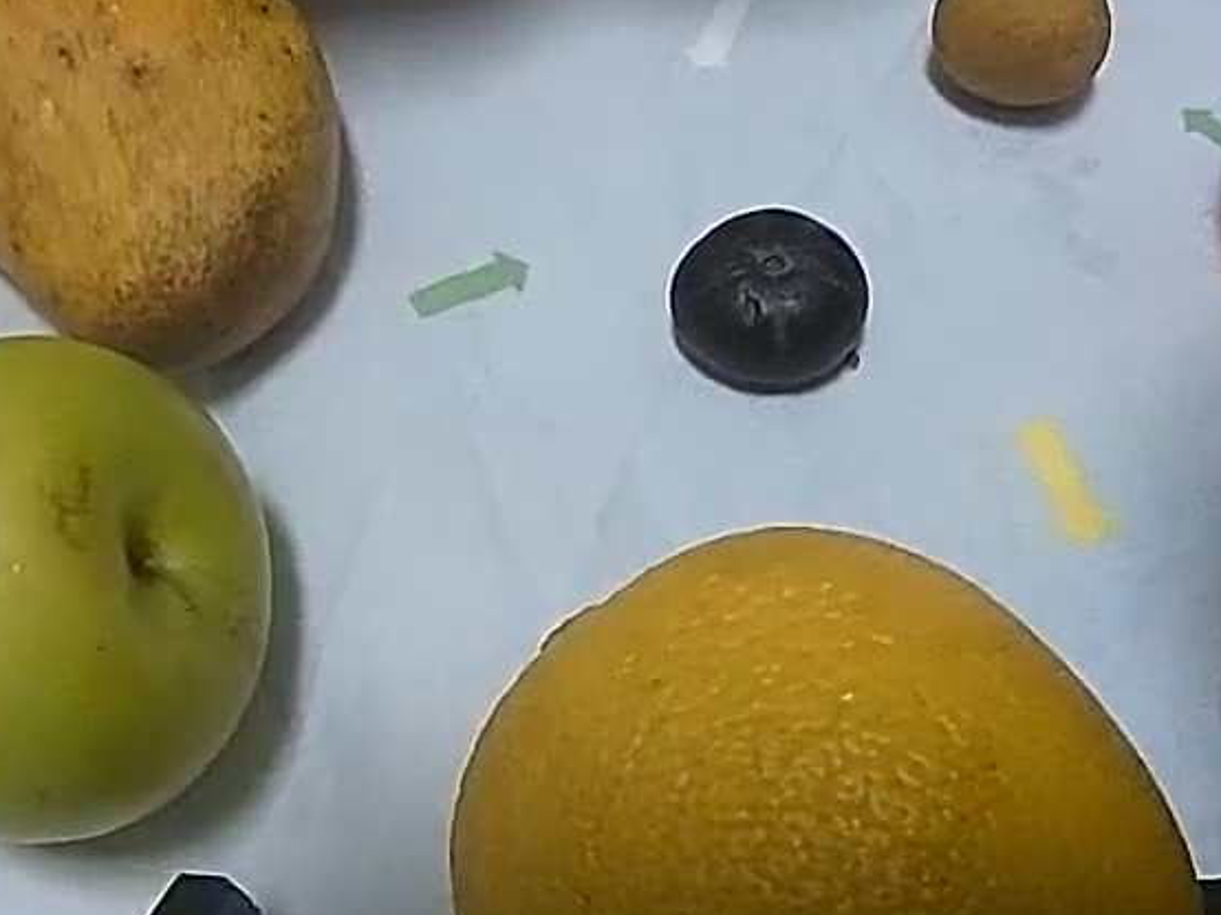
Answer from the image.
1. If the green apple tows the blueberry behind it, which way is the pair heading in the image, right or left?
left
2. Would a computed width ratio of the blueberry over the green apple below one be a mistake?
no
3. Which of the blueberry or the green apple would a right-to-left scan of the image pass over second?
the green apple
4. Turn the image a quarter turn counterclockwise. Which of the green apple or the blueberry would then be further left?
the blueberry
